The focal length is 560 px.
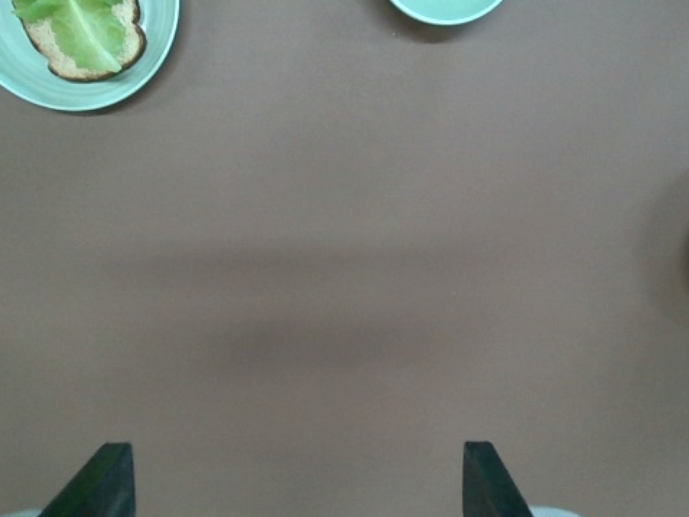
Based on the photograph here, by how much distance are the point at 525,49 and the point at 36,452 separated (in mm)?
652

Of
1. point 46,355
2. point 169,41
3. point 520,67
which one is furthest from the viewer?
point 46,355

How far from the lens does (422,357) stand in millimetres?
595

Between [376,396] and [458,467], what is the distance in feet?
0.416

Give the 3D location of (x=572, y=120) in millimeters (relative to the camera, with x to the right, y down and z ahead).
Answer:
(225, -137, 551)

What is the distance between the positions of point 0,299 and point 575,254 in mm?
589

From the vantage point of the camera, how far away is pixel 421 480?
626mm

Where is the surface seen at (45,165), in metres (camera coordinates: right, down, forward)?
(-0.290, -0.091, 0.533)

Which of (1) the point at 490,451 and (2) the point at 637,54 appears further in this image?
(2) the point at 637,54

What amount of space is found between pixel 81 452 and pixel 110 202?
0.274m

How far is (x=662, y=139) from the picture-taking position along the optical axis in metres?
0.560

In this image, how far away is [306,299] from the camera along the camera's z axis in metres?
0.575

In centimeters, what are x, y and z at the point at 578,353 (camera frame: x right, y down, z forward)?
(25.0, 10.1, 60.4)

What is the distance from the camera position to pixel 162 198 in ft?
1.790

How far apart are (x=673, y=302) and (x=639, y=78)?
0.237m

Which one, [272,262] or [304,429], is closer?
[272,262]

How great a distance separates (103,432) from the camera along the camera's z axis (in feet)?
1.952

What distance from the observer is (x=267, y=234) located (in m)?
0.558

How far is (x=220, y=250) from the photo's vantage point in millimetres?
559

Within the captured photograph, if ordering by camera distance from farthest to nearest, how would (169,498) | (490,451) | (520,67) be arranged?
(169,498) > (520,67) > (490,451)

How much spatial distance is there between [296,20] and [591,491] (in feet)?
1.960

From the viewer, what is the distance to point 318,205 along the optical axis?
55.5cm
